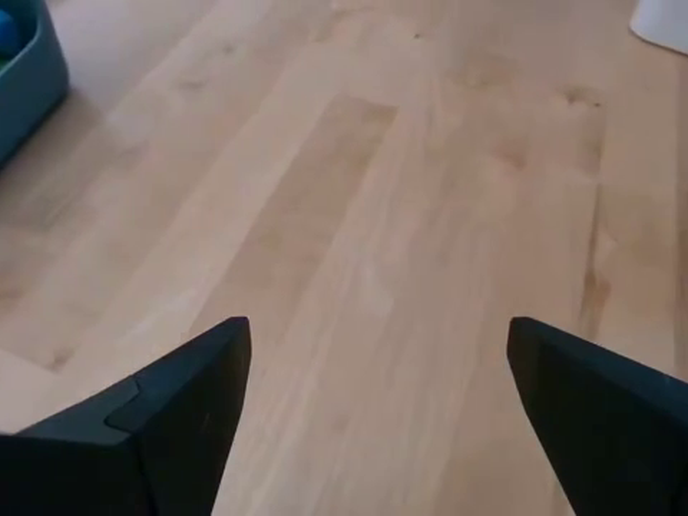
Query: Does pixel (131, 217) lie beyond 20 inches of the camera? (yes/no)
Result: No.
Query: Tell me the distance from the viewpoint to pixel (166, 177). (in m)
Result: ~0.294 meters.
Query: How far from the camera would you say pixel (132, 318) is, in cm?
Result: ~24.0 centimeters.
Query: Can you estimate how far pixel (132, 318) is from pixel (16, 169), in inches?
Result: ~5.7 inches.
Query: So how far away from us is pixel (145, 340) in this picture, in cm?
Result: ~23.4 centimeters.
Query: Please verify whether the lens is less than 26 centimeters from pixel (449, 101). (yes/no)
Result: No.
